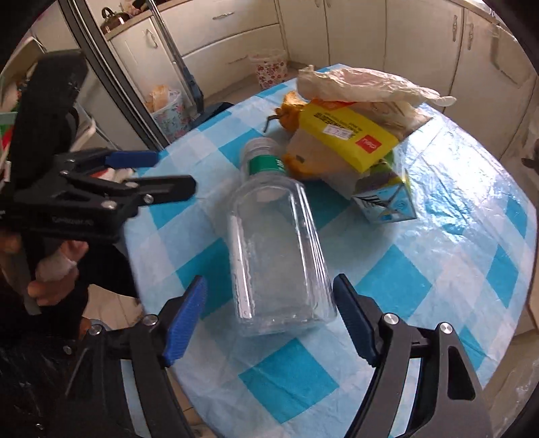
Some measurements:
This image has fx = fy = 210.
Where in the image can you see the checked worktop?
Answer: 438,270
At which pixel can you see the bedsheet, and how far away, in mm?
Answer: No bedsheet visible
Tell me the width of the bottle at pixel 276,249 in the real world. Measure in mm.
Answer: 53
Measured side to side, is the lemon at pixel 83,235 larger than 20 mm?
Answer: No lemon visible
